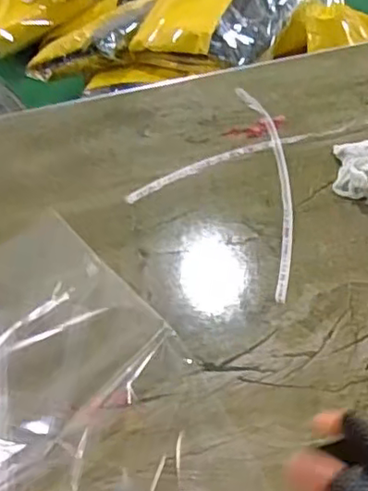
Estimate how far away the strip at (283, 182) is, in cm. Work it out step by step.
Endpoints: (244, 89), (284, 302)
Physical span ≈ 20.9 cm
Apparent span = sqrt((284 - 244)^2 + (302 - 89)^2) = 217 px
Focal length ≈ 620 px
Distance = focal length * physical span / apparent span = 620 * 20.9 / 217 = 59.7 cm
